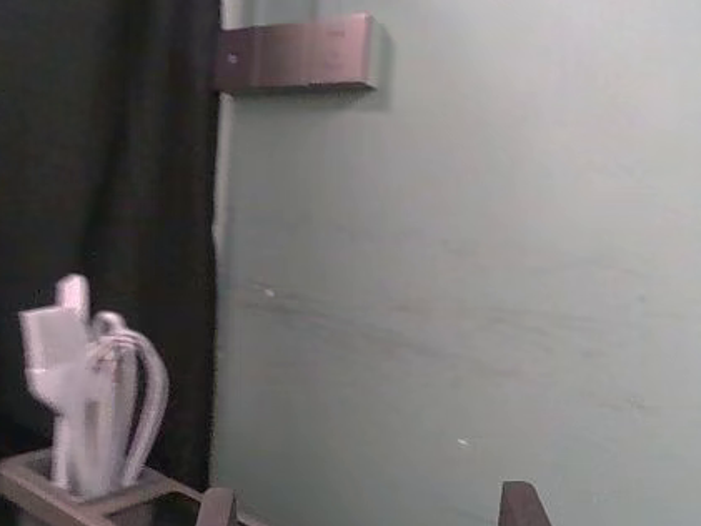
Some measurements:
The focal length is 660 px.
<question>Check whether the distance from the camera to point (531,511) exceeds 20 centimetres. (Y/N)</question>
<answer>N</answer>
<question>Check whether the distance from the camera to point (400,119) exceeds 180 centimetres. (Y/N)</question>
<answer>N</answer>
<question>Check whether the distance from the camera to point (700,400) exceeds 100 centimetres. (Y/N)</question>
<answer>N</answer>
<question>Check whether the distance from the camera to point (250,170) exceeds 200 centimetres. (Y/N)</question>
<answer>N</answer>
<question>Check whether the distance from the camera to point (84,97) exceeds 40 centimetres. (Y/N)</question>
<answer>Y</answer>
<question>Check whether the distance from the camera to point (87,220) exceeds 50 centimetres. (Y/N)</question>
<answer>Y</answer>
